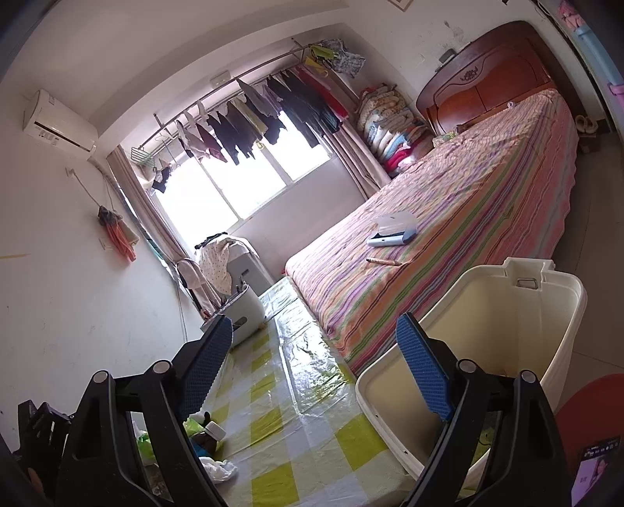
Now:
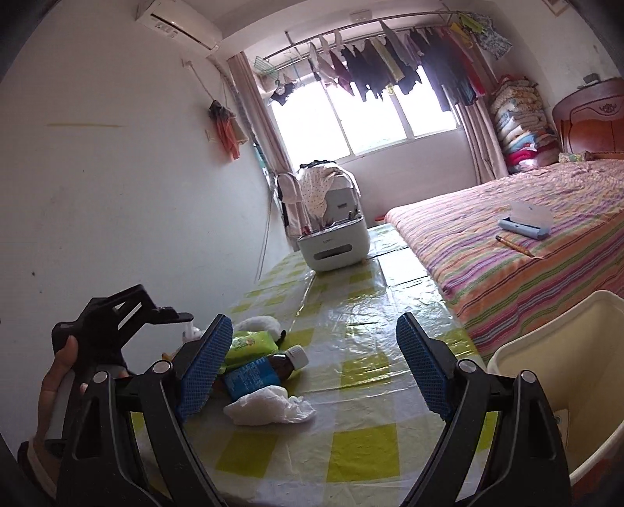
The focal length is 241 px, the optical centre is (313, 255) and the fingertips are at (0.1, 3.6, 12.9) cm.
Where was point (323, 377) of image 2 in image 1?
[239, 440]
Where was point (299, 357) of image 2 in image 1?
[216, 431]
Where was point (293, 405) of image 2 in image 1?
[217, 467]
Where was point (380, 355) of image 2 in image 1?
[275, 410]
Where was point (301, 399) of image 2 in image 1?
[225, 462]
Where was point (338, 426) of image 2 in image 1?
[253, 474]
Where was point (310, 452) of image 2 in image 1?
[240, 498]
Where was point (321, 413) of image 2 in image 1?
[241, 468]
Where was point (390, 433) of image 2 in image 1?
[287, 470]
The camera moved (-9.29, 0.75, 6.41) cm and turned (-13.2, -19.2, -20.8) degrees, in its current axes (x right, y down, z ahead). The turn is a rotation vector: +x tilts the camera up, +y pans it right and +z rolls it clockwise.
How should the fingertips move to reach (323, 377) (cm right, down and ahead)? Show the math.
In image 1: (239, 440)
Lens distortion: too large to triangulate
Depth ≈ 26.3 cm
Right of the camera ≈ 1.2 cm
Down from the camera ≈ 14.6 cm
From the fingertips = (right, down, depth) − fingertips = (1.2, 14.6, 26.3) − (0.1, 3.6, 12.9) = (1.1, 11.0, 13.4) cm
Would the fingertips close on that exact spot? no
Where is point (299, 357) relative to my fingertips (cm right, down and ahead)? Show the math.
In image 1: (216, 431)
Lens distortion: too large to triangulate
Depth ≈ 27.6 cm
Right of the camera ≈ -1.7 cm
Down from the camera ≈ 12.5 cm
From the fingertips = (right, down, depth) − fingertips = (-1.7, 12.5, 27.6) − (0.1, 3.6, 12.9) = (-1.8, 8.9, 14.7) cm
Would the fingertips close on that exact spot? no
